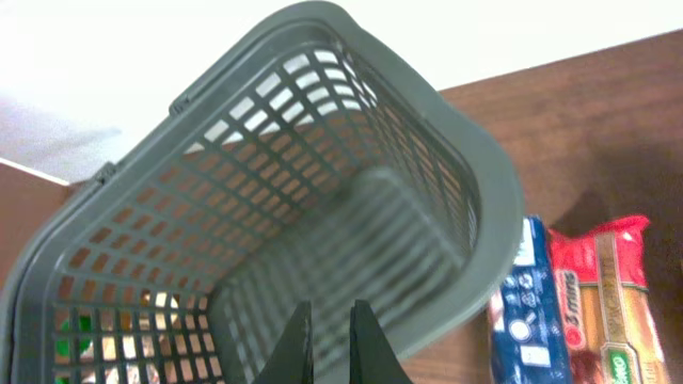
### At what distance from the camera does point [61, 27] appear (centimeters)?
The depth is 46.6 centimeters.

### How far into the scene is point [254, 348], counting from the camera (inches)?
Its depth is about 19.4 inches.

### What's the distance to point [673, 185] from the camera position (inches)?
Roughly 14.5 inches from the viewpoint.

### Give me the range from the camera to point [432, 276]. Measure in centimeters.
Approximately 41.9 centimeters.

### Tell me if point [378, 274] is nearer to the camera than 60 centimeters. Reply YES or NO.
YES

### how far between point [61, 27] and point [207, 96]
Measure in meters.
Best guess: 0.325 meters.

